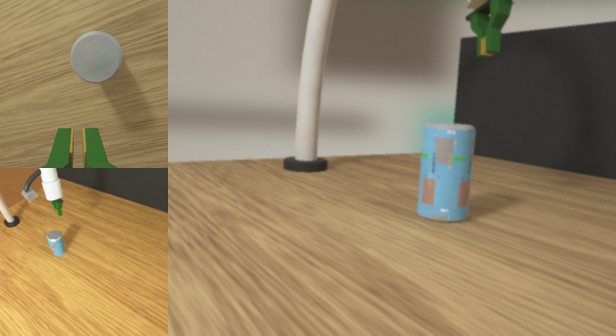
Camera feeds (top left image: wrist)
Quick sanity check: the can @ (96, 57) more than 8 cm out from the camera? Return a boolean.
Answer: true
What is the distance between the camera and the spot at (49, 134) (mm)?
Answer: 373
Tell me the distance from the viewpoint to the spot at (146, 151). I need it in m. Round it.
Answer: 0.35
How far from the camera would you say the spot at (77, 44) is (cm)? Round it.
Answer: 17
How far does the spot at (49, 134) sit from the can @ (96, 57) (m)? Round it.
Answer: 0.28
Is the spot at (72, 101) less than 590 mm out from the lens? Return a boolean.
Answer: true
